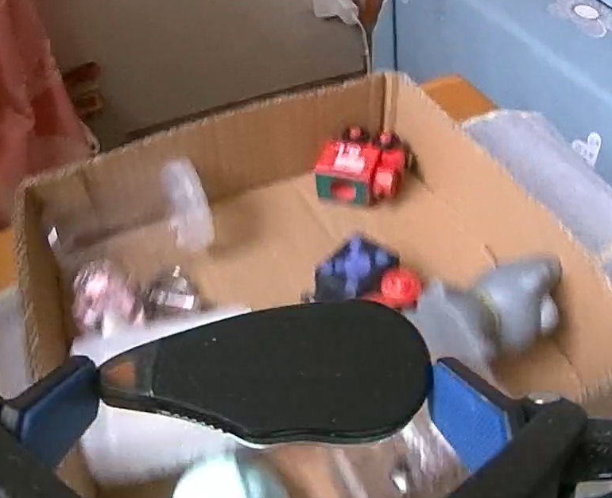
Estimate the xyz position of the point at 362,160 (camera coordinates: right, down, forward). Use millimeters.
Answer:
(35, -55, 366)

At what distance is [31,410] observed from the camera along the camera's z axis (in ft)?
0.34

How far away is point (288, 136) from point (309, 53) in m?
1.05

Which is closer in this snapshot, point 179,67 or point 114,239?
point 114,239

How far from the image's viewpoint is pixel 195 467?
242mm

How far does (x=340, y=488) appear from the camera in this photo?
0.25 metres

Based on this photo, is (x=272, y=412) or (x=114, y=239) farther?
(x=114, y=239)

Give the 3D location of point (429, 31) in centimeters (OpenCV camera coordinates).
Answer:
(22.9, -39.2, 101.3)

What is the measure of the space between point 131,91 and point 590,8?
3.077 ft

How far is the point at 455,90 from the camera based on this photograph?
49.8 centimetres

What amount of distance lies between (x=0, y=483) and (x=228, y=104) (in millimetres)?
1341

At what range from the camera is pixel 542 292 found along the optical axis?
0.855 feet

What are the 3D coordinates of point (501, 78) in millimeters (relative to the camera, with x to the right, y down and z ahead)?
(311, -265, 876)

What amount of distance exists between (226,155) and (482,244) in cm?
16.8

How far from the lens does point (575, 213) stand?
0.39 m

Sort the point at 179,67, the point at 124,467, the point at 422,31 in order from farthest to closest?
the point at 179,67, the point at 422,31, the point at 124,467

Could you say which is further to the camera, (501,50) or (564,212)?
(501,50)

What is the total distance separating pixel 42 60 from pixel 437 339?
84.8 cm

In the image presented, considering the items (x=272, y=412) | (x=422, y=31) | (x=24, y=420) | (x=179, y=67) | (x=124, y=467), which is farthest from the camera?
(x=179, y=67)

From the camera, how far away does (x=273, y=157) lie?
0.39 m

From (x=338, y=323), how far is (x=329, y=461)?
0.14m

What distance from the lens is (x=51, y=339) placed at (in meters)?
0.27

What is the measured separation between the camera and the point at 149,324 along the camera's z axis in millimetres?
265
